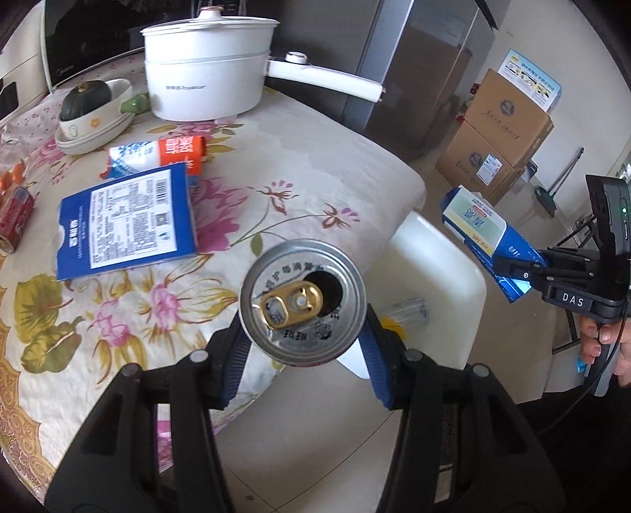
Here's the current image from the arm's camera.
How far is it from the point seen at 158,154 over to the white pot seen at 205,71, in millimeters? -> Roughly 147 millimetres.
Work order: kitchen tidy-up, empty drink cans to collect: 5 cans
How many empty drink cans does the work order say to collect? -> The work order says to collect 5 cans.
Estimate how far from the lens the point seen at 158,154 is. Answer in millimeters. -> Roughly 229 millimetres.
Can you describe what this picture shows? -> A black gripper holds a drink can beside a table with a floral cloth, a white pot and some packages, while another gripper on the right holds a blue and white box.
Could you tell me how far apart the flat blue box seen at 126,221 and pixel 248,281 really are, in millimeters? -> Roughly 169 millimetres.
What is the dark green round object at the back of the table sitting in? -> It is sitting in a white bowl.
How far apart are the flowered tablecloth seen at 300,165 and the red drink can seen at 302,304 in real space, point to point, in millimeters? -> Roughly 266 millimetres.
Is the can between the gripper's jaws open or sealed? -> The can is open.
